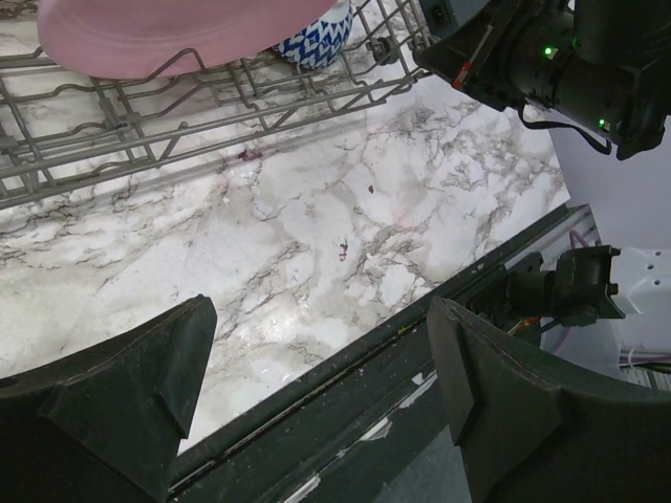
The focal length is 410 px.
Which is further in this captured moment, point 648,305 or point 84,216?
point 648,305

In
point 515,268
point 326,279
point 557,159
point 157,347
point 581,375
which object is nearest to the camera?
point 581,375

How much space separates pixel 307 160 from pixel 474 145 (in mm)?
293

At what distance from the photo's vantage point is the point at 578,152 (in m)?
0.741

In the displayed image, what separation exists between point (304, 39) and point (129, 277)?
0.876ft

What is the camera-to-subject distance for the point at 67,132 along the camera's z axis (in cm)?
30.0

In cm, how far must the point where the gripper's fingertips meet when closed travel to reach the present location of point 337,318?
27.1

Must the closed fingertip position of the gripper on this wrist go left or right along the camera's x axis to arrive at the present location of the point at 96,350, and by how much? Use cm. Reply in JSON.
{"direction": "left", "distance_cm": 4.9}

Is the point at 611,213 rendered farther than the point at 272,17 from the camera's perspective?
Yes

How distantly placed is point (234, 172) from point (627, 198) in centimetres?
69.3

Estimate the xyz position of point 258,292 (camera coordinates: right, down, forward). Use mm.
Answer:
(-73, 33, 372)

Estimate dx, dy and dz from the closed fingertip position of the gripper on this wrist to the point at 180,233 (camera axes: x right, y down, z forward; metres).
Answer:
(-0.124, -0.038, 0.189)

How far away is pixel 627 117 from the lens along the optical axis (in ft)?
0.820

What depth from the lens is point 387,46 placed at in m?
0.458

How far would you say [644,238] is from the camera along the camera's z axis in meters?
0.718

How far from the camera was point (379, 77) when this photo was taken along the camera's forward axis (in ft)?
1.627

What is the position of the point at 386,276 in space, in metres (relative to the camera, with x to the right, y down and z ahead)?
(0.053, 0.022, 0.462)

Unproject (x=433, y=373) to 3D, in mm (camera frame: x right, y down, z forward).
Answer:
(112, 138, 484)

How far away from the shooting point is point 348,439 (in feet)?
1.330

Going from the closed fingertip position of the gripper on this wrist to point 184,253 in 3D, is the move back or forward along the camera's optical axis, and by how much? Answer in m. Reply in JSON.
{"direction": "forward", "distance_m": 0.188}

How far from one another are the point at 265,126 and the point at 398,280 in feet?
0.724

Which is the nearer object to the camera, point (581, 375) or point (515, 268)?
point (581, 375)

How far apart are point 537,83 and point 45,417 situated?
1.074 ft

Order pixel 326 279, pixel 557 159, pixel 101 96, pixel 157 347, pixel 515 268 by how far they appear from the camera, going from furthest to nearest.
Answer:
1. pixel 557 159
2. pixel 515 268
3. pixel 326 279
4. pixel 101 96
5. pixel 157 347

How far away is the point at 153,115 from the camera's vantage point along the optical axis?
0.336 m

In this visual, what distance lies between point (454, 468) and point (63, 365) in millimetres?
498

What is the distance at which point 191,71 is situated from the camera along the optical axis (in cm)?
34.4
